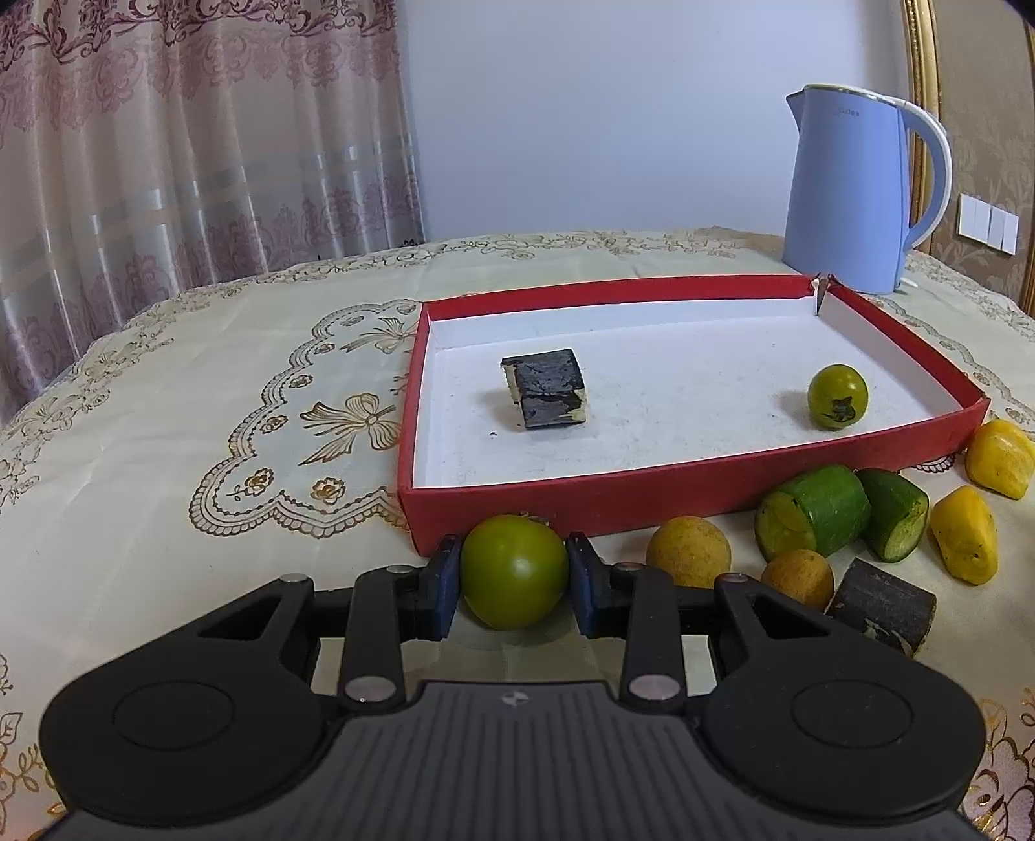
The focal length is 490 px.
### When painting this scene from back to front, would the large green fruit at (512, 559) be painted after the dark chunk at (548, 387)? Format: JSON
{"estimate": "yes"}

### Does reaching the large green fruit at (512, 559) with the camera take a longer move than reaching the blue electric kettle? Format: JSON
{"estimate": "no"}

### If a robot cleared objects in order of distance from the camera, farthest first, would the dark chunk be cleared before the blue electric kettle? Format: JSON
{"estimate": "no"}

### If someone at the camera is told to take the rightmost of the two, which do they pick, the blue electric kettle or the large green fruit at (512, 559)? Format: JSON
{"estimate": "the blue electric kettle"}

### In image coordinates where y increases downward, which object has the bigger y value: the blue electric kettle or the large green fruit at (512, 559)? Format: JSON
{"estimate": "the large green fruit"}

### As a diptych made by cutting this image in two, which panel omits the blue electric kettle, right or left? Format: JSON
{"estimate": "left"}

